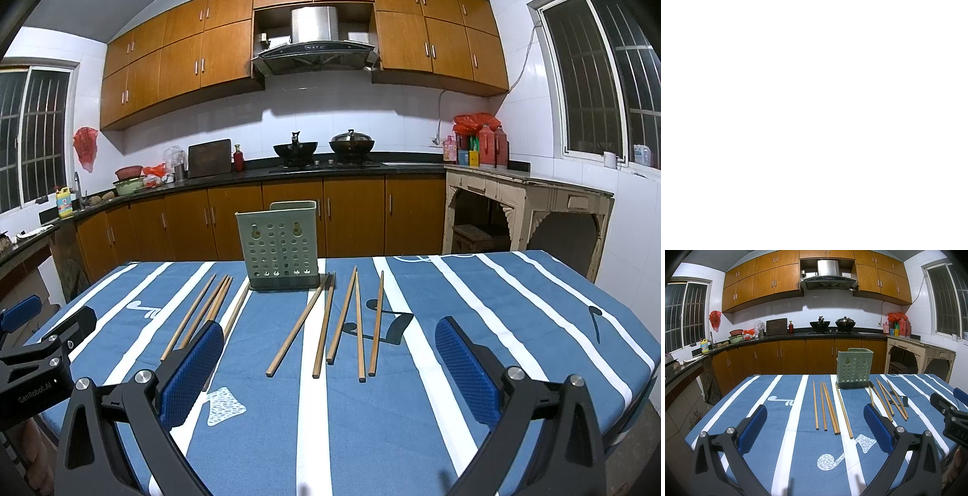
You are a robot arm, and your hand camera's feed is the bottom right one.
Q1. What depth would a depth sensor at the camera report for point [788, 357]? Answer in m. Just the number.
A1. 1.61

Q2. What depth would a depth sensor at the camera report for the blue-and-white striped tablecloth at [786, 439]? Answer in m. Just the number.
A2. 0.23

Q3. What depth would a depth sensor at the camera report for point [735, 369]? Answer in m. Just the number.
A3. 1.54

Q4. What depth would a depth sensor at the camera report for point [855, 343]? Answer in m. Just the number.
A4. 1.49

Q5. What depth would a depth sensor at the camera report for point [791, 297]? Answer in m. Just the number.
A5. 1.75

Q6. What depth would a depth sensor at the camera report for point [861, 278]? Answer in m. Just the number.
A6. 1.28

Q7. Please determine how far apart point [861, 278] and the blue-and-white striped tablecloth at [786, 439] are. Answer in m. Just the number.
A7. 2.12

